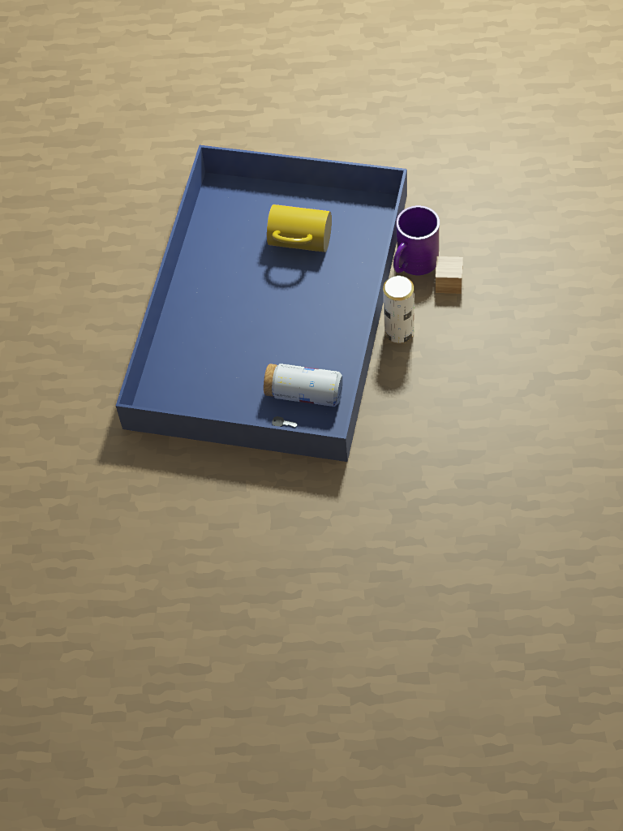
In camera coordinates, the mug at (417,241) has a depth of 2.84 m.
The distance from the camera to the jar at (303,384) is 2.73 m.
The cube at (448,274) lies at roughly 2.86 m from the camera.
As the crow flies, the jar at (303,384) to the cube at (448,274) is 0.35 m.
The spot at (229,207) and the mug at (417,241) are 0.41 m apart.
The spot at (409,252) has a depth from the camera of 2.87 m.
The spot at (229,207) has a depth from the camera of 3.03 m.
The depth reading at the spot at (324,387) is 2.73 m.
